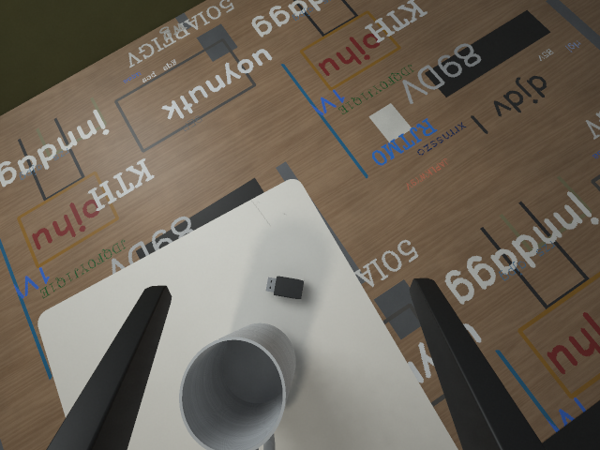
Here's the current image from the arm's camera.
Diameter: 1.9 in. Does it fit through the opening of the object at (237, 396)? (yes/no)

Yes.

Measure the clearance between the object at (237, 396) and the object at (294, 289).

~1.2 in.

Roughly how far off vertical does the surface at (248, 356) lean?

~90°.

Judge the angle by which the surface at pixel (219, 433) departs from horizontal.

~90°.

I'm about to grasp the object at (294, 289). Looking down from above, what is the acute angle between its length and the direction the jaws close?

~11°.

